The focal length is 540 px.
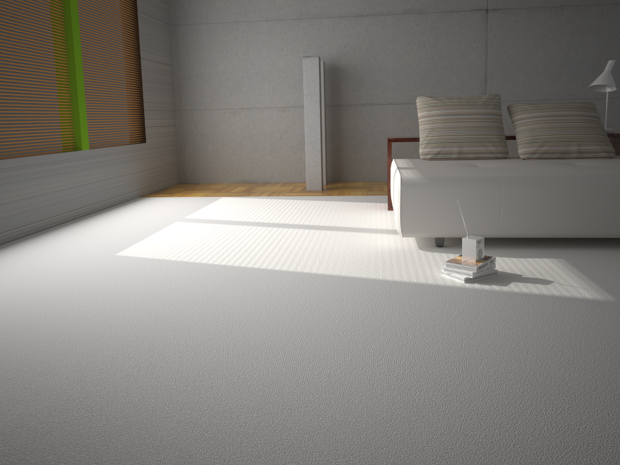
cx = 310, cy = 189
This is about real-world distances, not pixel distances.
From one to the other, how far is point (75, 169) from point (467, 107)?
383 cm

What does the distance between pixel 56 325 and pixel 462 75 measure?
6.25 meters

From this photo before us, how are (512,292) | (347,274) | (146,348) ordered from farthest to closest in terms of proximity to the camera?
1. (347,274)
2. (512,292)
3. (146,348)

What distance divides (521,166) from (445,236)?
3.09 feet

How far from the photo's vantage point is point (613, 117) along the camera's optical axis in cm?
719

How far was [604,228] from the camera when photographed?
11.7ft

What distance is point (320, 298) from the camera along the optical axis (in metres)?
2.80

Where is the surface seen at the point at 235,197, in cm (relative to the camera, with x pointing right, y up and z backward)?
(-90, -9, -651)

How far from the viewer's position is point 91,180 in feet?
18.3

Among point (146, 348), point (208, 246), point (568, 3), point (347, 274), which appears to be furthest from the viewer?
point (568, 3)

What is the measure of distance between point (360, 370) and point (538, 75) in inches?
251

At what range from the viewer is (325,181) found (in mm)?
7426

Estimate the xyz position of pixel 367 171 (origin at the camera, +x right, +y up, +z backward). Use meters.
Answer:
(0.83, 0.27, -7.69)

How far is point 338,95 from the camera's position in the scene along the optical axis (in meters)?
7.59

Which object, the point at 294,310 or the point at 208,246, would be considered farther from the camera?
the point at 208,246

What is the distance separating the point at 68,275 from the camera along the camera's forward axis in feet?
11.0

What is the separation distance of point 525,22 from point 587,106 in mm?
2716

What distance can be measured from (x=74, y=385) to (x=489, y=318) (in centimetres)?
176

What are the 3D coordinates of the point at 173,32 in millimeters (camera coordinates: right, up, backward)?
(-1978, 2279, -7754)

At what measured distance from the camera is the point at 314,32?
7514 millimetres

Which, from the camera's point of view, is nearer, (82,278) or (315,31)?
(82,278)

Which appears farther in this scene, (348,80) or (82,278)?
(348,80)

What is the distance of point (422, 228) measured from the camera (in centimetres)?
371
